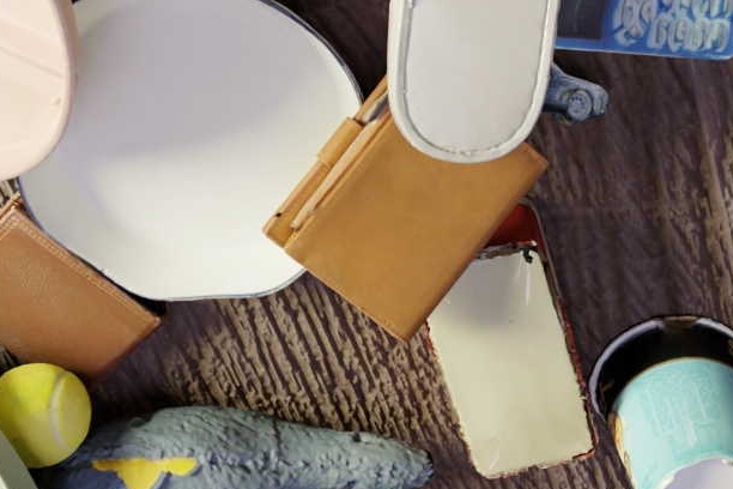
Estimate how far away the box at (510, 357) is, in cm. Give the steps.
Opposite edges: (517, 205), (586, 456)
Physical size ~ 16.2 cm
Size in pixels = sqrt((586 - 517)**2 + (456 - 205)**2) = 260 px
Focal length ~ 1100 px
Distance from the camera = focal length * physical size / size in pixels = 1100 * 16.2 / 260 = 68.5 cm
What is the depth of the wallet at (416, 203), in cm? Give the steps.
Opposite edges: (529, 144), (383, 329)
Physical size ~ 13.0 cm
Size in pixels = sqrt((529 - 383)**2 + (329 - 144)**2) = 236 px
Distance from the camera = focal length * physical size / size in pixels = 1100 * 13.0 / 236 = 60.6 cm
